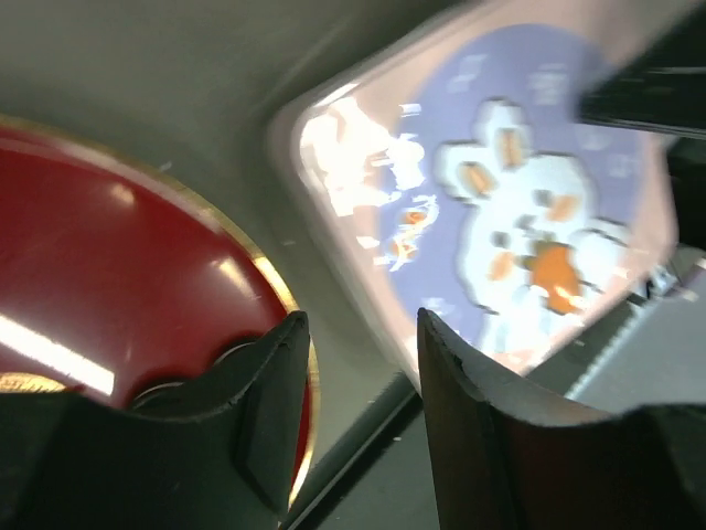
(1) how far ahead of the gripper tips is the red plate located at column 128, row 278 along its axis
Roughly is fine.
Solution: 0.05 metres
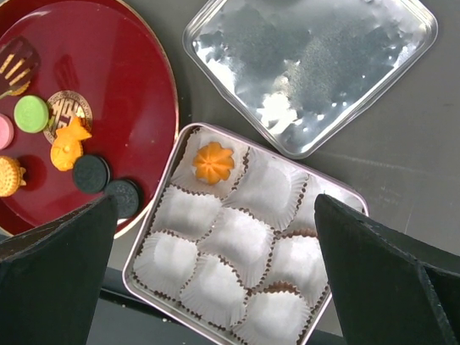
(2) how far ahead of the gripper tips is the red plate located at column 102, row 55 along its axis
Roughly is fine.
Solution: 0.25 metres
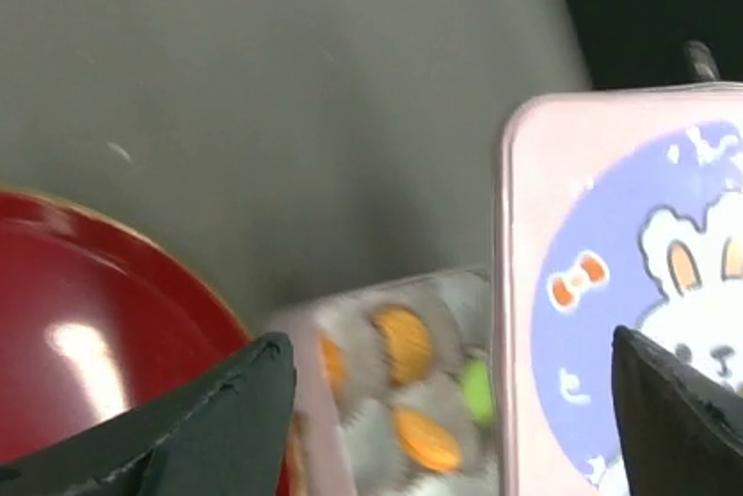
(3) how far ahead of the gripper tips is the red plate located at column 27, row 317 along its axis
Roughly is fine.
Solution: 0.10 metres
